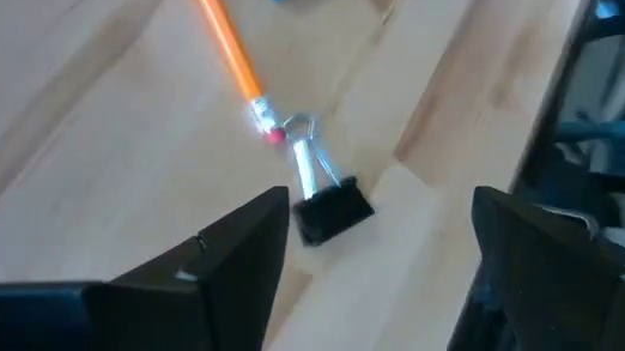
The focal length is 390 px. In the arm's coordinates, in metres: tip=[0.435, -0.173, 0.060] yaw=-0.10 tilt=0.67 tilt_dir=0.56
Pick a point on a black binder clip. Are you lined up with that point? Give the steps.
Black binder clip: at (332, 211)
Spot straight below the gripper: (284, 187)
Gap right in the image ≈ 0.019 m
Gap up in the image ≈ -0.010 m
Image right, in the arm's axes = (cos(yaw), sin(yaw)) = (cos(-0.10), sin(-0.10)) = (0.995, -0.100)
Image up, in the arm's axes = (-sin(yaw), cos(yaw)) = (0.100, 0.995)
Move = gap right * image right + gap up * image up = 0.019 * (0.995, -0.100) + (-0.010) * (0.100, 0.995) = (0.018, -0.012) m
Target = tip + move = (0.435, -0.173) + (0.018, -0.012) = (0.453, -0.185) m
Distance to move = sqrt(0.018^2 + (-0.012)^2) = 0.022 m
Lined up (within 0.02 m)? 0.022 >= 0.02, so no
